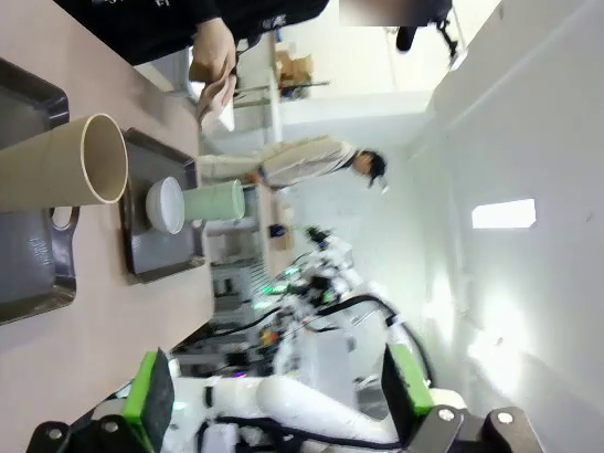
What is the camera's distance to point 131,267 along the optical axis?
662 mm

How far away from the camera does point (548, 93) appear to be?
86.22 inches

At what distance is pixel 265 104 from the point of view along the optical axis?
3.95 m

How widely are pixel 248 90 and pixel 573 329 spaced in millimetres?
3626

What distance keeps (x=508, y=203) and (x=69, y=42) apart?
127.00 inches

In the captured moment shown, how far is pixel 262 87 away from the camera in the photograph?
3.96 metres

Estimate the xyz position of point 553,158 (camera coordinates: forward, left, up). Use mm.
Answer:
(2264, -1661, 452)

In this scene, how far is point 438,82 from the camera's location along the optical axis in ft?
13.97

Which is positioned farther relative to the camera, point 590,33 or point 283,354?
point 283,354

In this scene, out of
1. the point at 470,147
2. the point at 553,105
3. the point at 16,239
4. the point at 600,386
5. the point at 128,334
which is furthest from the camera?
the point at 470,147

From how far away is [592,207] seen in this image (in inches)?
74.67

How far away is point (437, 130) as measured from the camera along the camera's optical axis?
176.33 inches

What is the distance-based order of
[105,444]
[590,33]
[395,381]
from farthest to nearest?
1. [590,33]
2. [395,381]
3. [105,444]

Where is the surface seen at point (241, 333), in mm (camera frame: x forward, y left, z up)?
(2498, 392, -684)

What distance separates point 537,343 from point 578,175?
1364mm

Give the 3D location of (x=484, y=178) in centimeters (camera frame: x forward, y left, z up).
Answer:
(343.2, -168.2, 44.6)

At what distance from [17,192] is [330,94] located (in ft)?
14.37

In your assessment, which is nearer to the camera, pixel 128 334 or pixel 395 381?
pixel 395 381

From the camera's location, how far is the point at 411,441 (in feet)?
0.28

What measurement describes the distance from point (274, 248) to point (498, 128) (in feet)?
6.86

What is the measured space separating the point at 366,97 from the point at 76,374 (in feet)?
14.38

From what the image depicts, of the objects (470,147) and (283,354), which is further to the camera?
(470,147)

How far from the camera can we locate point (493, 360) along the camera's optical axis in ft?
11.17
